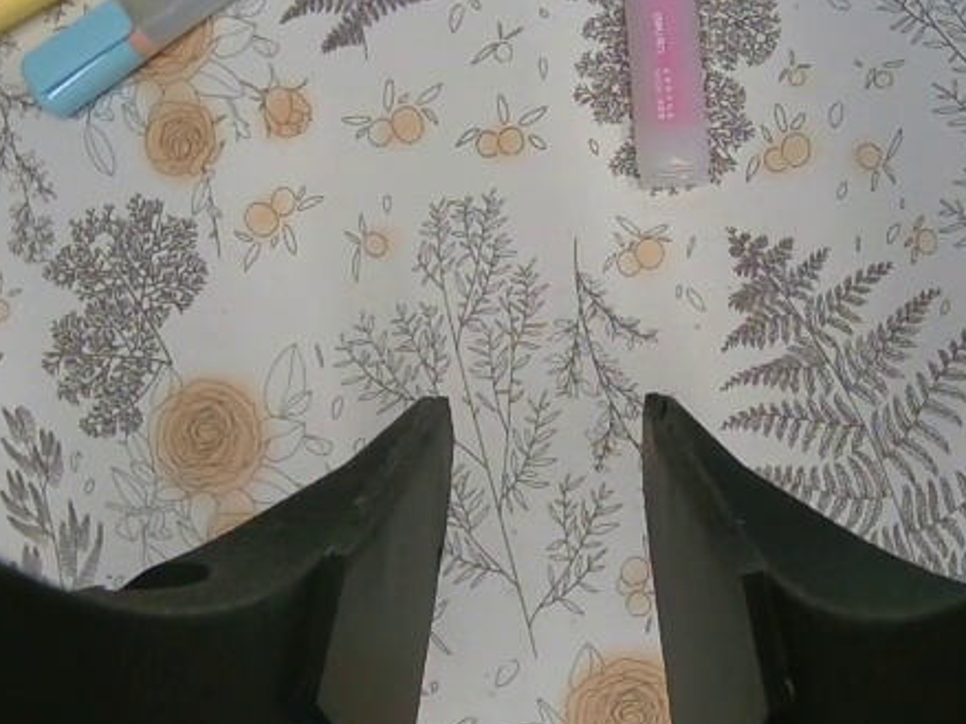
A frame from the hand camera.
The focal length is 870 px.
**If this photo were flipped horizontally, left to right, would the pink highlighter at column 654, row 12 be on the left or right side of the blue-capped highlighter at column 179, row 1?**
left

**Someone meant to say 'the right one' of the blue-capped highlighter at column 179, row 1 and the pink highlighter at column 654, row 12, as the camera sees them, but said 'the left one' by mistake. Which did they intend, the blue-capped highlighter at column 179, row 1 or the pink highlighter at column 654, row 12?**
the pink highlighter

